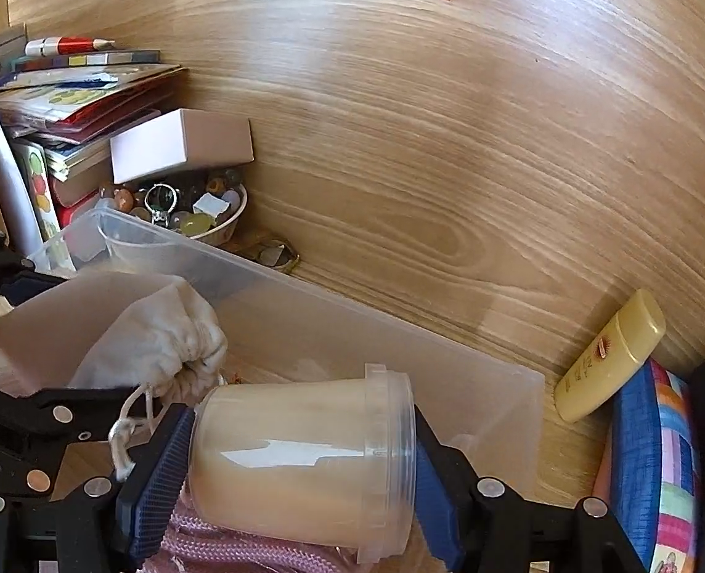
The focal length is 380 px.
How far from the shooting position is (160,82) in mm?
223

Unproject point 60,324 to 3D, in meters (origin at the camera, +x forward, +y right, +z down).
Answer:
(0.119, -0.116, 0.013)

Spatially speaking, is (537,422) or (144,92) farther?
(144,92)

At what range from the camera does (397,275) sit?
277 millimetres

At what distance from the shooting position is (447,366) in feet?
0.539

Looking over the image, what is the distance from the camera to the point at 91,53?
0.640ft

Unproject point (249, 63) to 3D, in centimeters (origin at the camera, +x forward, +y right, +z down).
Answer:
(22.0, -6.3, -15.3)

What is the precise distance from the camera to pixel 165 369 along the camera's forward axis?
0.132m

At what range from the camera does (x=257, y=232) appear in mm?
293

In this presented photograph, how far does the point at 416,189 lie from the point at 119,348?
0.193 metres

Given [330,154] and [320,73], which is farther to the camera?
[330,154]

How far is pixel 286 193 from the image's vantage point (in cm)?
27.1

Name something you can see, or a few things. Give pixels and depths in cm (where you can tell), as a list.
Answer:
- yellow sunscreen tube (606, 365): 19.7 cm
- striped pouch (656, 476)
- bin (495, 402): 16.6 cm

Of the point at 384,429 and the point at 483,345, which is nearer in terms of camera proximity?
the point at 384,429

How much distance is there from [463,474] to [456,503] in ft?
0.040

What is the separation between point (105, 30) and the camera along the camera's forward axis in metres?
0.223

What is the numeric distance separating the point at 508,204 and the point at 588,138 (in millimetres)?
68

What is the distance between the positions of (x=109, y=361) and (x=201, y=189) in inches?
5.72
